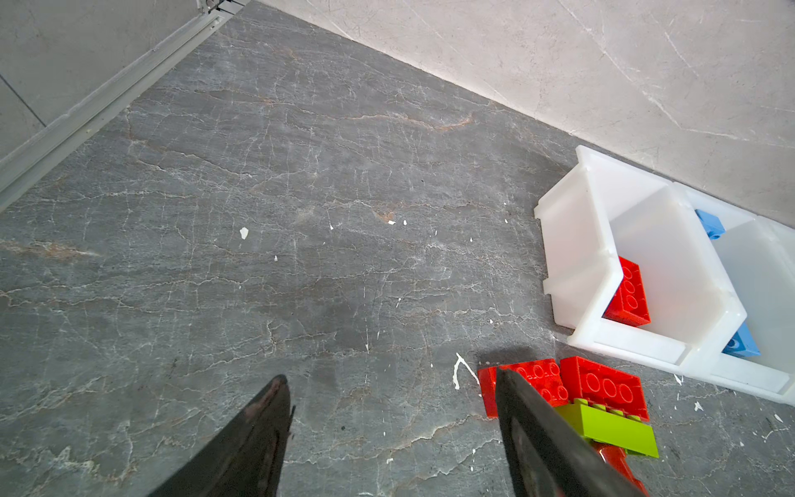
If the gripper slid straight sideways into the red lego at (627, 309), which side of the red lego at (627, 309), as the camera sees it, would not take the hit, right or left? right
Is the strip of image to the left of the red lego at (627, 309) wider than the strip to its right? yes
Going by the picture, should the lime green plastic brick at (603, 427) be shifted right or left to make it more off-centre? right
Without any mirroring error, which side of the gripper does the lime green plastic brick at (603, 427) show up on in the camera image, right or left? right
